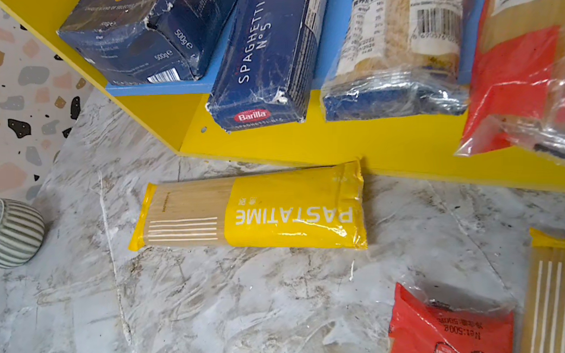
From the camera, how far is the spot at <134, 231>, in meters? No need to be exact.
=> 0.50 m
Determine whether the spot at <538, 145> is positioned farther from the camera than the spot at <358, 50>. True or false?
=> False
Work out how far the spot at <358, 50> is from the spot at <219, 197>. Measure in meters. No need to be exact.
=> 0.25 m
